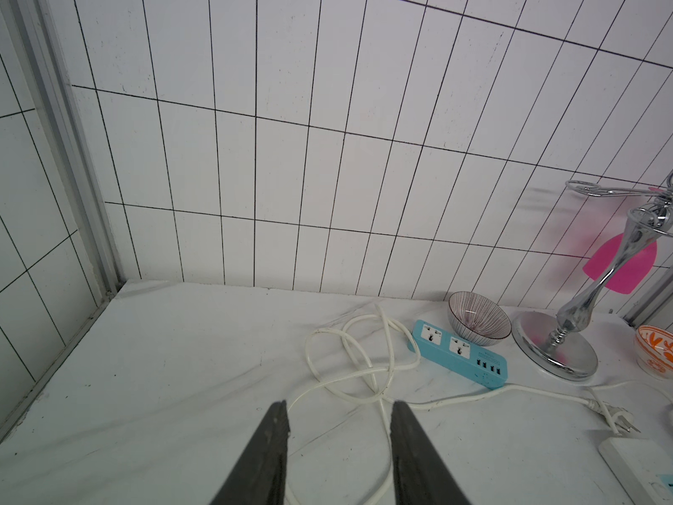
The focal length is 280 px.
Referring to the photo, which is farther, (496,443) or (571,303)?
(571,303)

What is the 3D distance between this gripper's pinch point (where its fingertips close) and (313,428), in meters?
0.32

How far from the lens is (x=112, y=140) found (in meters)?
0.40

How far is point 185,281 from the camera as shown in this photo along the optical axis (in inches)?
21.03

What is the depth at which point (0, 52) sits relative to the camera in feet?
0.99

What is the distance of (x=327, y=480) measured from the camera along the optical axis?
1.063 feet

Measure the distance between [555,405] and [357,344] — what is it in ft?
1.10

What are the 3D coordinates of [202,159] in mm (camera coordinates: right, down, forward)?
(-203, -132, 426)

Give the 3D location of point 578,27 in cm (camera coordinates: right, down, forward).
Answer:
(32.8, -28.8, 39.0)

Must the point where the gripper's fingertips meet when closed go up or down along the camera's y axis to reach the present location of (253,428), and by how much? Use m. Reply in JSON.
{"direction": "down", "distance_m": 0.155}

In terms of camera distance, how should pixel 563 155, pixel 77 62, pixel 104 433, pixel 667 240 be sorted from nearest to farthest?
pixel 104 433, pixel 77 62, pixel 563 155, pixel 667 240

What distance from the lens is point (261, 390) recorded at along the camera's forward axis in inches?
15.37

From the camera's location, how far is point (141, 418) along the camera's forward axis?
335 mm

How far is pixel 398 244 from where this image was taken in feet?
1.79

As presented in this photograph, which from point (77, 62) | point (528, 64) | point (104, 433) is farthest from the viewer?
point (528, 64)

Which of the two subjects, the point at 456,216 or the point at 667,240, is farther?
the point at 667,240

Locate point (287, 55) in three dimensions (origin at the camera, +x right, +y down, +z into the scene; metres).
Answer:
(-0.065, -0.241, 0.370)

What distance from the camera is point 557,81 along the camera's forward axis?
42.4 cm

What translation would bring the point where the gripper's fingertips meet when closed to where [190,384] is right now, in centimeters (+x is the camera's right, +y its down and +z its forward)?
(-19.6, 11.7, 28.4)

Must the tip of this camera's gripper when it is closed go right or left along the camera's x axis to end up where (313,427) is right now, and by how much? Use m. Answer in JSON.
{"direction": "left", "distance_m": 0.028}

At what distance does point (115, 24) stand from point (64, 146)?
160 millimetres

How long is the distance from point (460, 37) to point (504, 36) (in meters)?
0.06

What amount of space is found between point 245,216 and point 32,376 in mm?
349

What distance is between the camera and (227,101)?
390 mm

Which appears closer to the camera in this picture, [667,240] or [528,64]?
[528,64]

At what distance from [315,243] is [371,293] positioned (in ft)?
0.55

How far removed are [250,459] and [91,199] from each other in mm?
504
